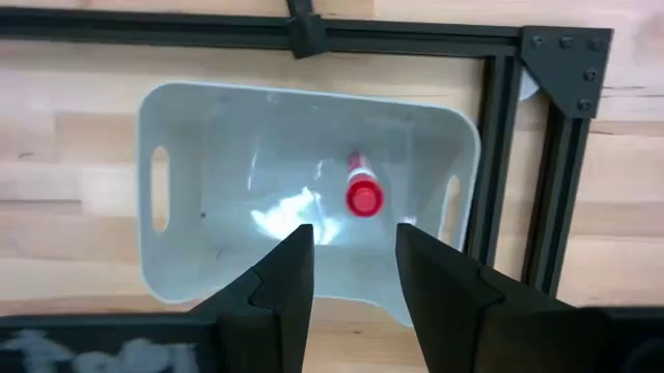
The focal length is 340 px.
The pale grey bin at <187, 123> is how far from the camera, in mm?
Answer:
242 millimeters.
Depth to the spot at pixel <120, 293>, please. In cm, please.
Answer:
30.4 centimeters.
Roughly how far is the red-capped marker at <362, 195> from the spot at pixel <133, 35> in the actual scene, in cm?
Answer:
21.4 centimeters.
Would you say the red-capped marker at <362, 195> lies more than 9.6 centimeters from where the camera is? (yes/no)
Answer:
Yes.
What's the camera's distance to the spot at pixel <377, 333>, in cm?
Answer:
30.4 centimeters.
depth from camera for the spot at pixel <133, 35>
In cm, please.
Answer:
24.3 centimeters.
